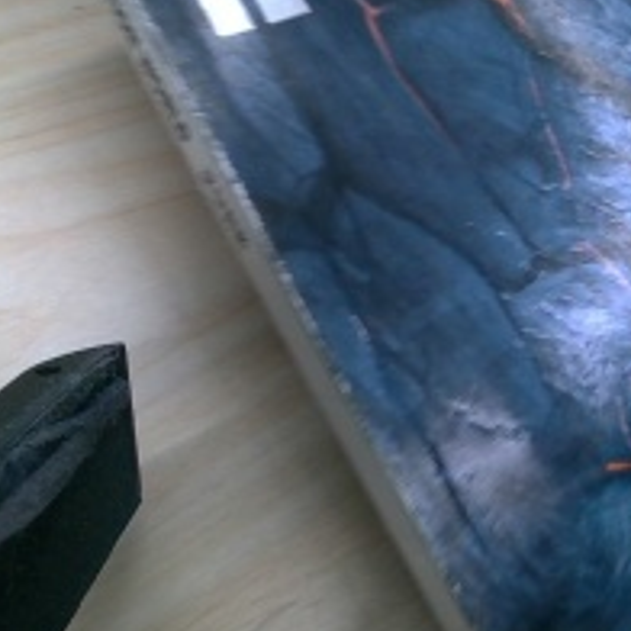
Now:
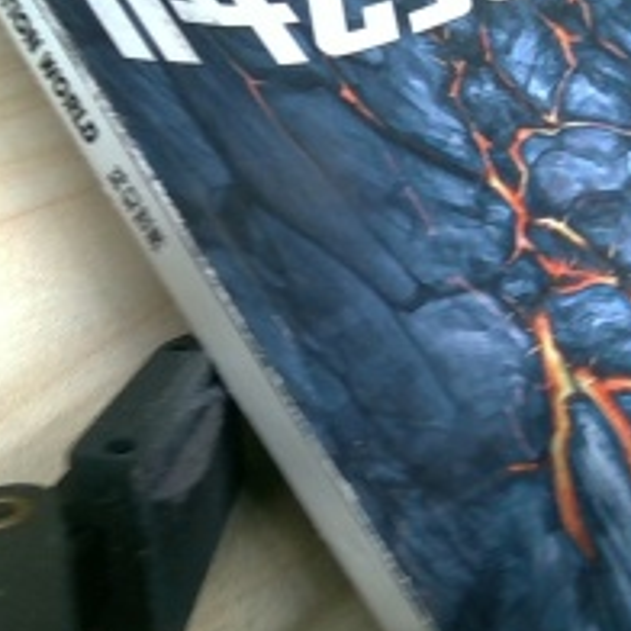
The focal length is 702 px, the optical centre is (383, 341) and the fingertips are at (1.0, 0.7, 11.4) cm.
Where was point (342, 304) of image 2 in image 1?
[434, 291]
